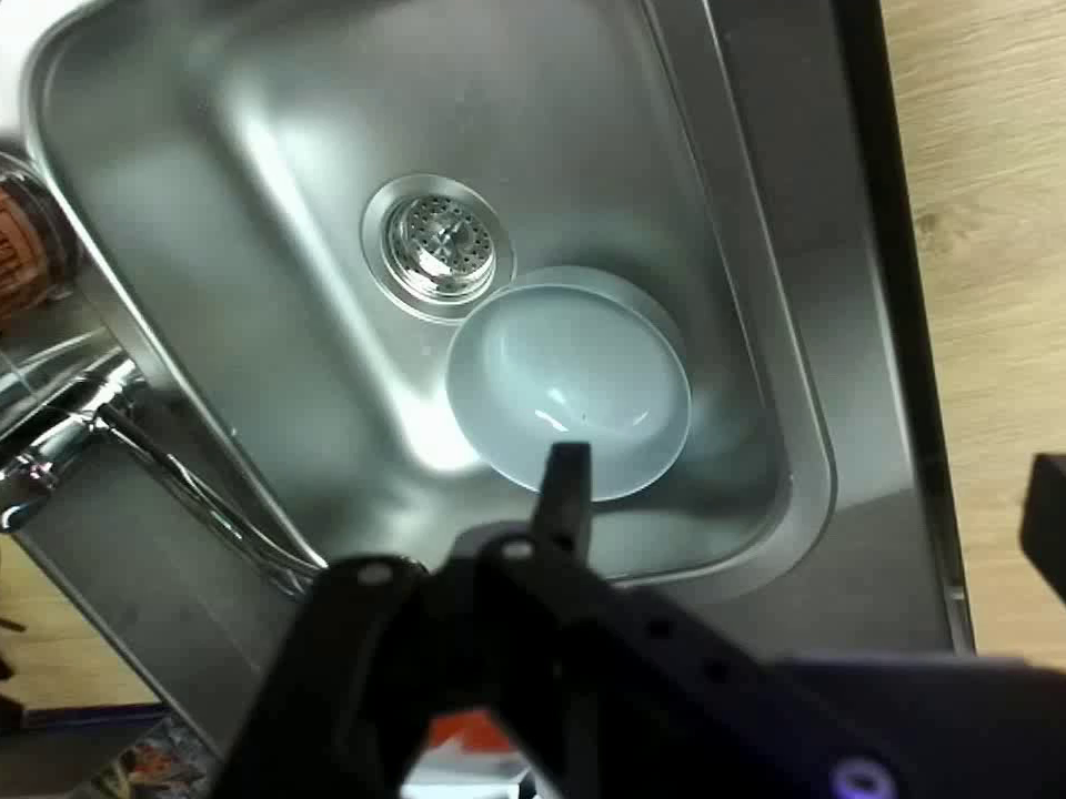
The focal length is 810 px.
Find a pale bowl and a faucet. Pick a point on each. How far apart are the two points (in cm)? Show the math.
Pale bowl: pixel (566, 382), depth ≈ 60.8 cm
Faucet: pixel (46, 444), depth ≈ 47.0 cm
Gap across the image ≈ 29.1 cm
Depth gap = 60.8 - 47.0 = 13.8 cm
Straight-line distance = √(gap across the image² + depth gap²) = √(29.1² + 13.8²) = 32.2 cm
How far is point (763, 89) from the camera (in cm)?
35.2
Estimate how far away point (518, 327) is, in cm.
58.5
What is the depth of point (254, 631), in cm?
65.0
